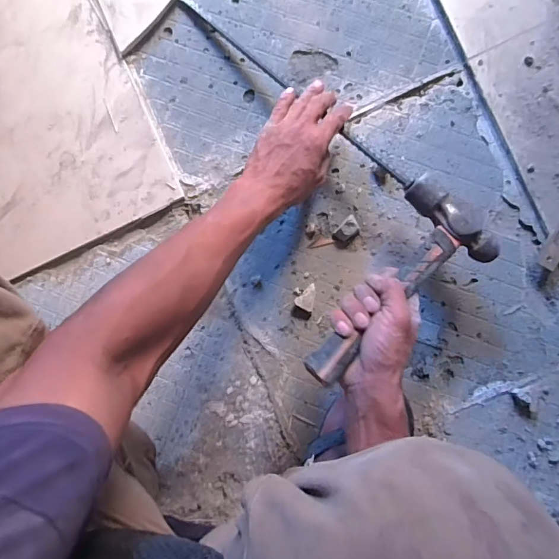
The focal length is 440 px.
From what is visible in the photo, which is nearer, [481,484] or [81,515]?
[481,484]

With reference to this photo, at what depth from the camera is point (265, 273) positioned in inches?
22.69

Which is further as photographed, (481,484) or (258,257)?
(258,257)

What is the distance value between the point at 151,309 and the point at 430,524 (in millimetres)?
228

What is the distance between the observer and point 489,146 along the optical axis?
546mm

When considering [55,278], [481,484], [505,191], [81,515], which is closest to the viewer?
[481,484]

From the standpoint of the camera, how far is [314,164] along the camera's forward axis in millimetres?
476

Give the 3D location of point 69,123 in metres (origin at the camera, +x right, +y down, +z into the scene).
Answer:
(-0.283, -0.211, 0.591)

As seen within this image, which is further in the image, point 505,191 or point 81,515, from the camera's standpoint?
point 505,191

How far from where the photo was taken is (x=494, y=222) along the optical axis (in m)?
0.547

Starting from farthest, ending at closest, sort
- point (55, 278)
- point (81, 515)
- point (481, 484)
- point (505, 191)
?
point (55, 278), point (505, 191), point (81, 515), point (481, 484)

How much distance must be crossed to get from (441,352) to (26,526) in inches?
19.12

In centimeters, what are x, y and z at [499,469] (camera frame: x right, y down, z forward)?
(9.8, 8.4, 19.4)

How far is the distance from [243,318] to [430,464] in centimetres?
41.4

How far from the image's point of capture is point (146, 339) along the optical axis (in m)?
0.315

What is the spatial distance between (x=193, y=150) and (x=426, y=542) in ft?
1.755

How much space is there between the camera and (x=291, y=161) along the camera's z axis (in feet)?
1.530

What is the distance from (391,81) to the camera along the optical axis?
1.831ft

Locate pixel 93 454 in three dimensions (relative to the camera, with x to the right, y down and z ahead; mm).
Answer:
(-97, 91, 229)

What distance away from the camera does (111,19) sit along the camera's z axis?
57.7 centimetres

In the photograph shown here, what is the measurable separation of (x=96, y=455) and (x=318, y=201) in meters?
0.418

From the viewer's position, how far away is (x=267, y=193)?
450 mm

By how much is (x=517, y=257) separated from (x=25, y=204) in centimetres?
65.1
